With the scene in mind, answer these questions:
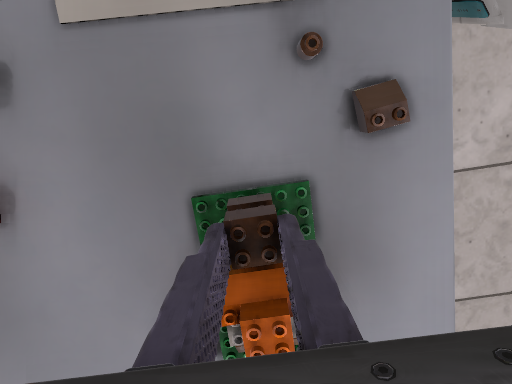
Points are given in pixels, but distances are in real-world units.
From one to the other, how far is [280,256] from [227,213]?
0.042m

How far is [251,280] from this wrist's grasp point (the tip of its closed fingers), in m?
0.040

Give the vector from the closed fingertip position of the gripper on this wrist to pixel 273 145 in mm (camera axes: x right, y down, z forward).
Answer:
(15, -65, 55)

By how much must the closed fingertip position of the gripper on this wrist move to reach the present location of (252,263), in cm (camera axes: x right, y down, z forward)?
(-0.1, 1.6, -0.6)

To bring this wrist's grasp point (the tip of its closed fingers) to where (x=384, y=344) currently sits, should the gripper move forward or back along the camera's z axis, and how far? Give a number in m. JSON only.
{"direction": "back", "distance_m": 0.135}

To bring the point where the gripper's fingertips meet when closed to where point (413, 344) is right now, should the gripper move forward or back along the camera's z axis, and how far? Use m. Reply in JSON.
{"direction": "back", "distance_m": 0.136}

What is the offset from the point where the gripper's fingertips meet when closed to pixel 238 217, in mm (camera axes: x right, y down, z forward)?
(-9, -13, -10)

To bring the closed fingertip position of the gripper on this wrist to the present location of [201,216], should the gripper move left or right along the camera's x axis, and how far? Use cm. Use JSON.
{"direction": "left", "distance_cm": 4.3}

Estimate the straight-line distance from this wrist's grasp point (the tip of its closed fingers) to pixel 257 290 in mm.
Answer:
44

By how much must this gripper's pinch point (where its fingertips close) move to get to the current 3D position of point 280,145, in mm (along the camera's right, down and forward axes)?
(21, -65, 55)

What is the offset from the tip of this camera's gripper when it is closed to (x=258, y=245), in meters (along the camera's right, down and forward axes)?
(0.003, 0.004, -0.009)

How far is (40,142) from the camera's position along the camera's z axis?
25.9 cm

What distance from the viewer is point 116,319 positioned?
0.297 metres

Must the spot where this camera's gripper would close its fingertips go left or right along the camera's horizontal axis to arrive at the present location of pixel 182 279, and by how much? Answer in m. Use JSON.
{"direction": "left", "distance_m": 0.029}

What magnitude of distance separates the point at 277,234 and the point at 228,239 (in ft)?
0.096

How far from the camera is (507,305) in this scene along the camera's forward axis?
3.753ft

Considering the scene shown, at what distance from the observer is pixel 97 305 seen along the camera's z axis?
0.294 metres

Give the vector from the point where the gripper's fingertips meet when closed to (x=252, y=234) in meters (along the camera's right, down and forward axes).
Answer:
(-0.001, -0.003, -0.011)

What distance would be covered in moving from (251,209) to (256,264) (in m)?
0.034

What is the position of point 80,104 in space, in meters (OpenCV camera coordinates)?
(-0.134, -0.067, 0.252)
